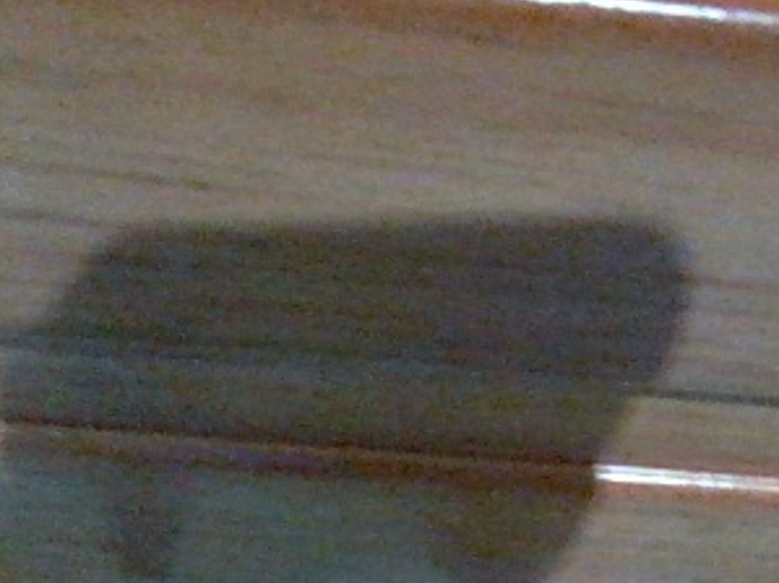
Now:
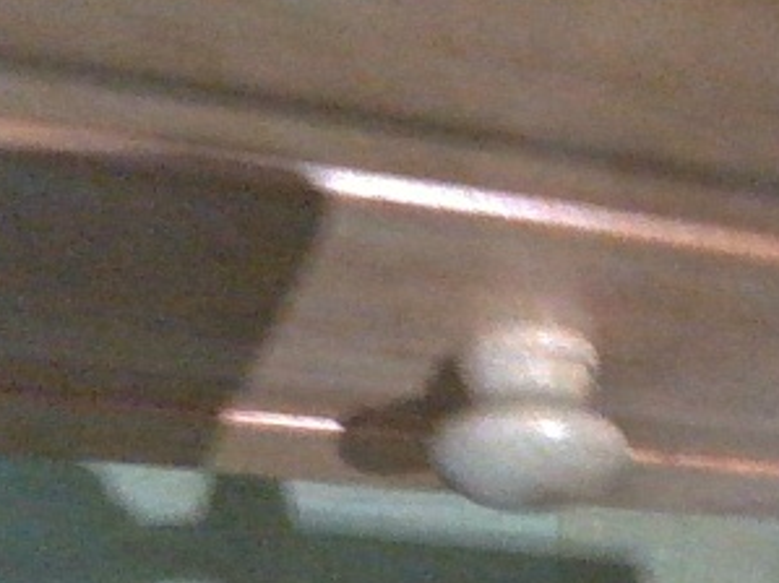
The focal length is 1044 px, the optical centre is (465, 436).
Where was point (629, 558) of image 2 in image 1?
out of view
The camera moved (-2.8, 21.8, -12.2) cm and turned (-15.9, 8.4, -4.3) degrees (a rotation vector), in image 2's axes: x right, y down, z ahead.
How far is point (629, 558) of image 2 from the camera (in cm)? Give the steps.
Same point in image 1: out of view, so can't triangulate
Estimated depth ≈ 40.0 cm
